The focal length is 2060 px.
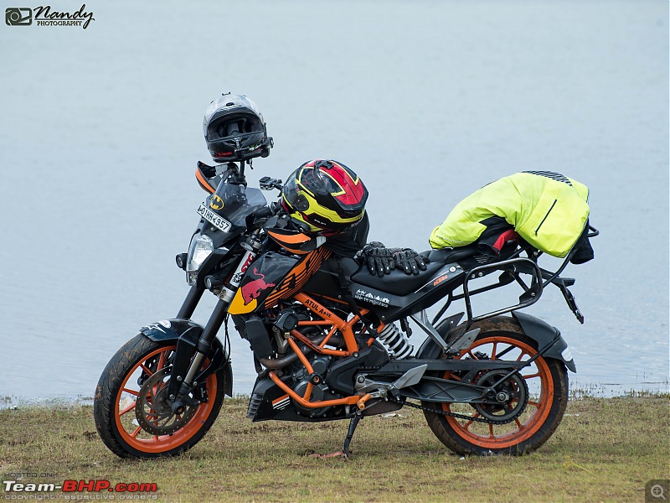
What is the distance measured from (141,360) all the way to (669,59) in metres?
35.8

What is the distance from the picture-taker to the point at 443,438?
1259 centimetres

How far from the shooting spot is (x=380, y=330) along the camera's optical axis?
12414 millimetres

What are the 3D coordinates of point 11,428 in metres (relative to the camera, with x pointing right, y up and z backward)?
(-2.20, -1.20, -13.95)

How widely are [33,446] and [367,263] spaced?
99.0 inches

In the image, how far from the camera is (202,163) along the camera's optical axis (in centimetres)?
1278

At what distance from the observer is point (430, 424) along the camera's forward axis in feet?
41.6

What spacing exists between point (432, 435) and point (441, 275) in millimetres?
1747

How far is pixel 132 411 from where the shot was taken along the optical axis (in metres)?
14.2

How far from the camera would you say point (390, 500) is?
35.3 feet

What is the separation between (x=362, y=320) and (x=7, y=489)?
2.49 metres

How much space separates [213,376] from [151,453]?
2.03ft

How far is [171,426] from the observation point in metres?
12.5

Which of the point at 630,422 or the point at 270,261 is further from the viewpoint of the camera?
the point at 630,422

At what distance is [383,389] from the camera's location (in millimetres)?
12305

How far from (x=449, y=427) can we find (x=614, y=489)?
183cm

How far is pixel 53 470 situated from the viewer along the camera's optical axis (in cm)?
1195

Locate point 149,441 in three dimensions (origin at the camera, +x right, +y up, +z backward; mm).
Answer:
(-1130, -1155, -12516)

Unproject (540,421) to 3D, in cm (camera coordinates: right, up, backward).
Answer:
(127, -105, -1269)

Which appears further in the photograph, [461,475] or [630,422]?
[630,422]
